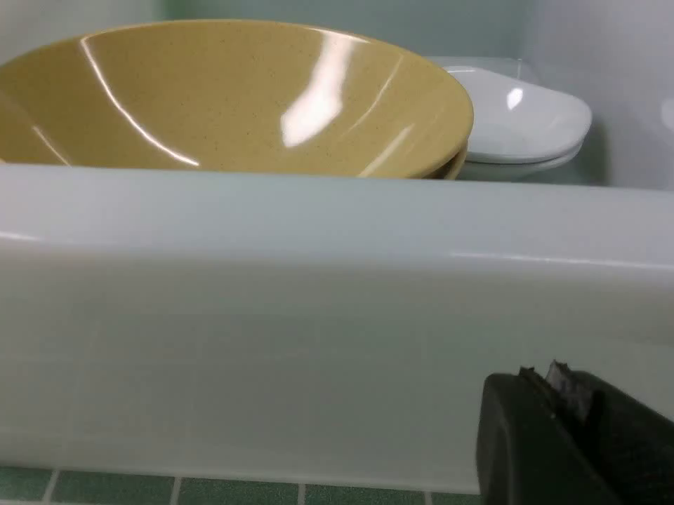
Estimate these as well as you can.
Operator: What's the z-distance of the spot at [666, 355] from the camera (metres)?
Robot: Looks like 0.156 metres.
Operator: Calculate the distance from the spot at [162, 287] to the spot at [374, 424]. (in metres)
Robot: About 0.087 metres.
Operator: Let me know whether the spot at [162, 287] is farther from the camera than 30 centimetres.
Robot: No.
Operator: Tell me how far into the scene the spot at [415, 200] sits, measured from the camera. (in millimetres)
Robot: 148 millimetres, roughly.
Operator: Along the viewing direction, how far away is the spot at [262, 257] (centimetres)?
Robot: 14.4 centimetres or so.
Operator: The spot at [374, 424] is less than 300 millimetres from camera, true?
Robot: Yes.
